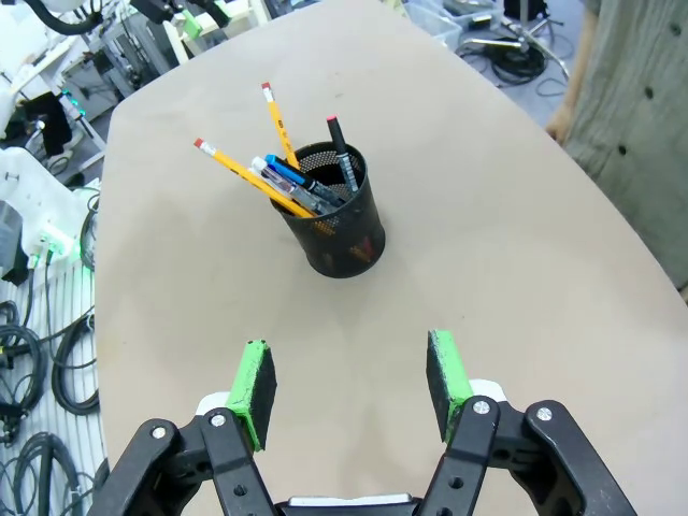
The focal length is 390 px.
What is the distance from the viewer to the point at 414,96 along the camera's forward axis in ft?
1.539

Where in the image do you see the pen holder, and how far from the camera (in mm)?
(339,219), 295 mm

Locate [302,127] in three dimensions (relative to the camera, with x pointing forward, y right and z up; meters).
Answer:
(0.486, -0.055, 0.182)

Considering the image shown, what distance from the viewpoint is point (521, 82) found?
1608mm

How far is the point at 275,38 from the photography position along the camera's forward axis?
25.26 inches

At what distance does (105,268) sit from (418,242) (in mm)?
401

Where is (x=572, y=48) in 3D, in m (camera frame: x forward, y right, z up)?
(1.722, 1.309, 1.255)

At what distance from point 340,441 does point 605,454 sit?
0.721 ft

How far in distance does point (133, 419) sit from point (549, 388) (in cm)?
39.4

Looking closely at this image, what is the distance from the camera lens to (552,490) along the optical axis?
79 mm

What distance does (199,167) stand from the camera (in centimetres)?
49.9

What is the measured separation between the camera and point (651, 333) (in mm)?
266

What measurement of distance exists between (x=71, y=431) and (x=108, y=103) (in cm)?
284.1

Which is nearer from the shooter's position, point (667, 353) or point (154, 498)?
point (154, 498)

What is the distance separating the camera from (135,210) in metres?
0.493

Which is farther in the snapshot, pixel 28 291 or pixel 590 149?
pixel 28 291

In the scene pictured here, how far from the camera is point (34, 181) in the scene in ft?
1.925

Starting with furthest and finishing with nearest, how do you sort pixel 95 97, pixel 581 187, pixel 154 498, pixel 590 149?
1. pixel 95 97
2. pixel 590 149
3. pixel 581 187
4. pixel 154 498
